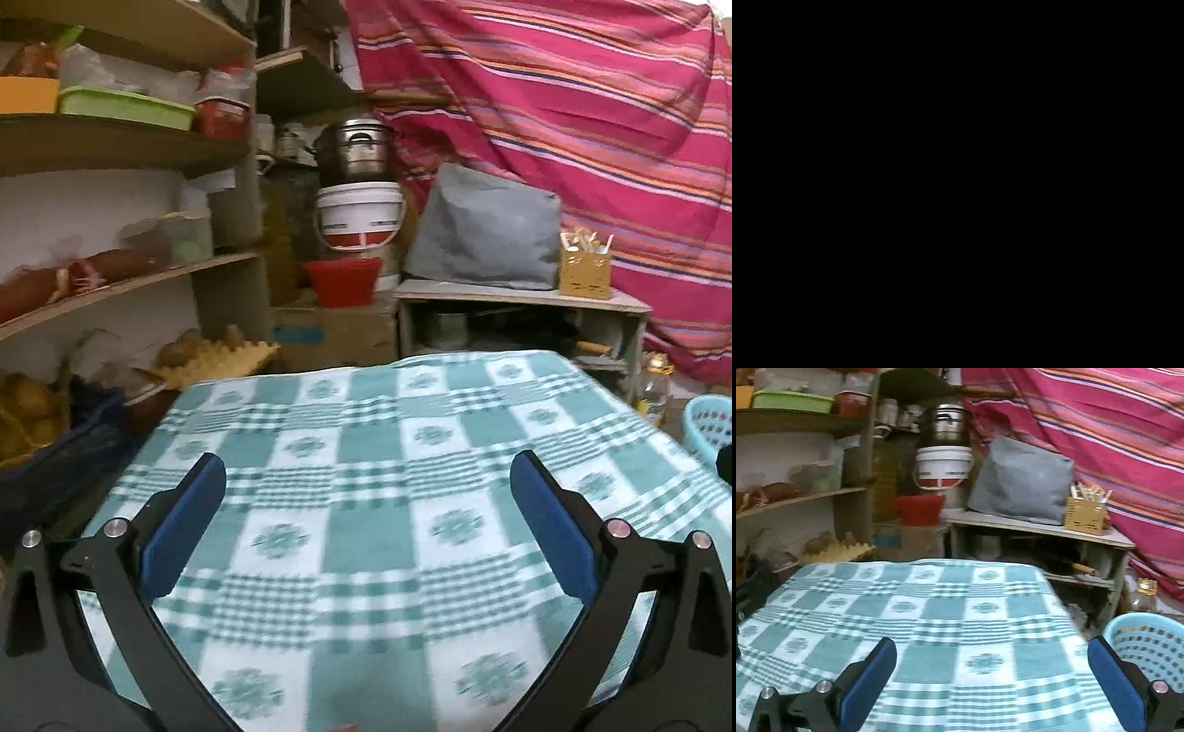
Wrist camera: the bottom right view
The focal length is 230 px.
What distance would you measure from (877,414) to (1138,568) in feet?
5.656

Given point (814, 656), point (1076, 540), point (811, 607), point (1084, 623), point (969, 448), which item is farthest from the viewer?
point (969, 448)

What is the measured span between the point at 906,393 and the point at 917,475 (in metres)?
0.549

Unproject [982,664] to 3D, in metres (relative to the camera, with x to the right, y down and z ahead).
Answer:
(0.027, 0.158, 0.294)

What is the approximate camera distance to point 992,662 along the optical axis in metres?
0.295

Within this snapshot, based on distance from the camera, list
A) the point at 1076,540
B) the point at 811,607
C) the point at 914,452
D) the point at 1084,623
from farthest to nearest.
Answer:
the point at 914,452 > the point at 1076,540 > the point at 1084,623 > the point at 811,607

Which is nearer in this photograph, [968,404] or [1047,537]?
[1047,537]

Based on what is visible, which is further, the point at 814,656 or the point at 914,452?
the point at 914,452

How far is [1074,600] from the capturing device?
3.449ft

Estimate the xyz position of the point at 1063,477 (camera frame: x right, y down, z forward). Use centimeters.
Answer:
(41.1, -30.7, 85.8)

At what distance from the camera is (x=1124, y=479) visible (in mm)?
948

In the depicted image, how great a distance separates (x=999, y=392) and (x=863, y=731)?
1.479m

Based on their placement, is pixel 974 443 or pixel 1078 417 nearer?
pixel 1078 417

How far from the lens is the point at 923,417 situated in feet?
3.534

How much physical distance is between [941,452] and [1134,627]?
106.7cm

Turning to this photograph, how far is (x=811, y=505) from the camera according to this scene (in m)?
0.932

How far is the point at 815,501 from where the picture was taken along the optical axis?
95.1 centimetres

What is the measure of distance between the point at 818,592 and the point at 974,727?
477 mm

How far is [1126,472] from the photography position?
934mm

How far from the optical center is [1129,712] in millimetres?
50

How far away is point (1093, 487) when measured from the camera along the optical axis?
97.4cm

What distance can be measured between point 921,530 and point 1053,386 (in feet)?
3.346

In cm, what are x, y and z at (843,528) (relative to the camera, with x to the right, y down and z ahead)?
(-58.8, -11.6, 106.5)
